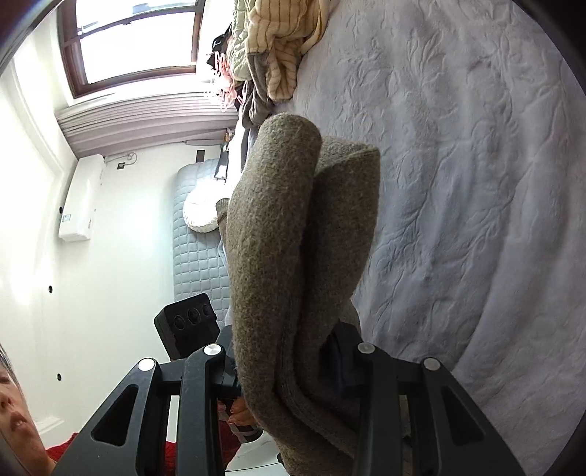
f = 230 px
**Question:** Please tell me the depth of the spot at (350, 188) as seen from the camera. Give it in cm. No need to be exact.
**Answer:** Approximately 7 centimeters.

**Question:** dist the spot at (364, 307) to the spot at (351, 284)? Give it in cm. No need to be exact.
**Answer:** Approximately 21 centimeters.

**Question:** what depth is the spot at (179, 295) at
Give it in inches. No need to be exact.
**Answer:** Approximately 56 inches.

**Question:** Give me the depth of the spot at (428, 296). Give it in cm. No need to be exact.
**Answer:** Approximately 17 centimeters.

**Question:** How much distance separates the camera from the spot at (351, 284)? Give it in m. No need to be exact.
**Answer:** Approximately 0.07 meters.

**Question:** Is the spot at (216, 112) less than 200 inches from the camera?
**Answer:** Yes.

